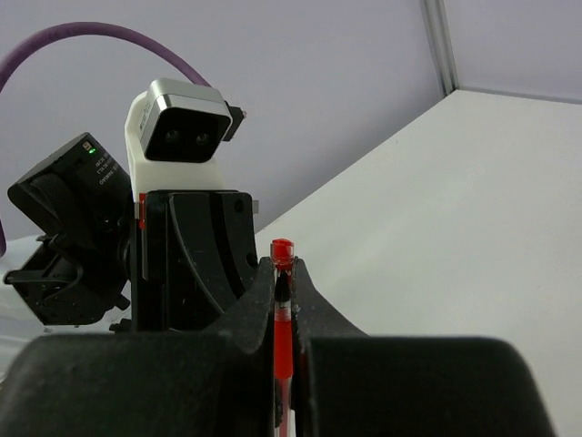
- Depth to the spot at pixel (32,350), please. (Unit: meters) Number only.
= 0.035
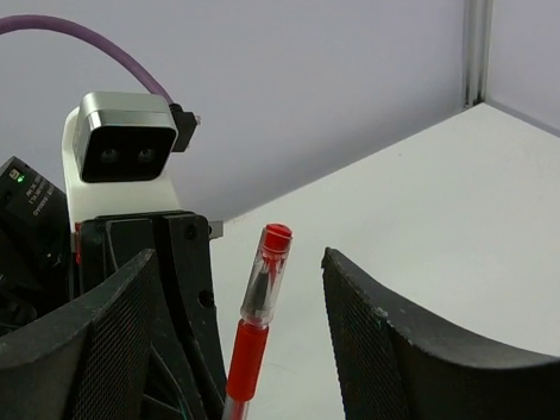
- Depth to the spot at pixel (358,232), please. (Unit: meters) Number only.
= 0.660
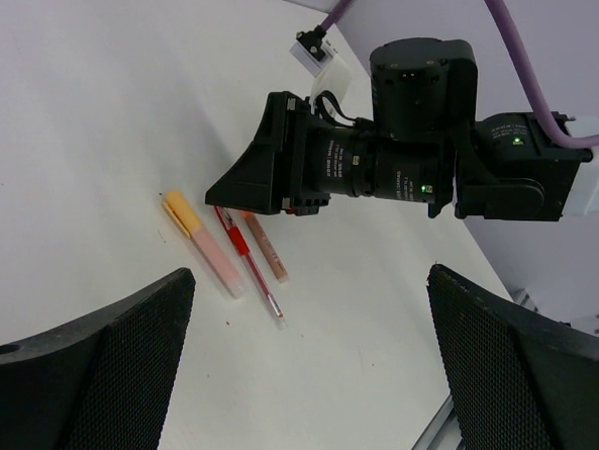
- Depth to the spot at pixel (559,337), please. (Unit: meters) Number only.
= 0.080
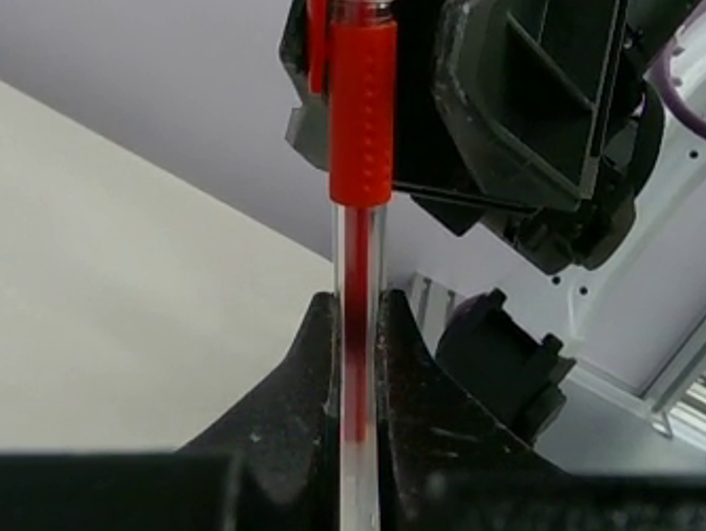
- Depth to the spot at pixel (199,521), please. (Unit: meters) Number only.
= 0.035
